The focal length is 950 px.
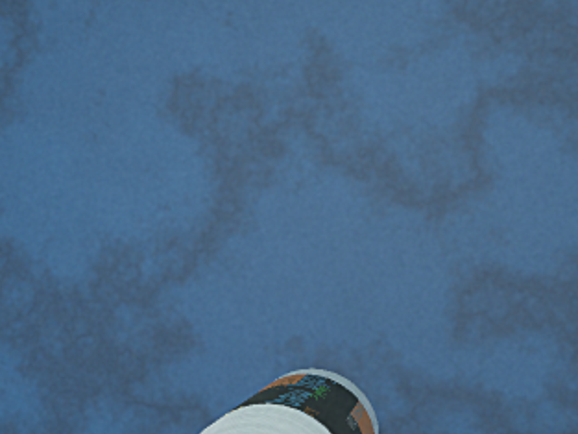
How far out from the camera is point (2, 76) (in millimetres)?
341

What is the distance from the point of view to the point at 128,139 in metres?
0.332

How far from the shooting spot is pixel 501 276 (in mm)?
309

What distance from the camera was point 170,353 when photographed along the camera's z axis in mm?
326

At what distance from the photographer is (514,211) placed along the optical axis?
0.309 m

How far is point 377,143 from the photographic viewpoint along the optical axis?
1.041 feet

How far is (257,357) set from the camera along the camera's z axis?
0.321 meters

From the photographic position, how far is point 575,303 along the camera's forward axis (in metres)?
0.305

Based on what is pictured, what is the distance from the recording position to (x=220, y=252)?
0.325 meters
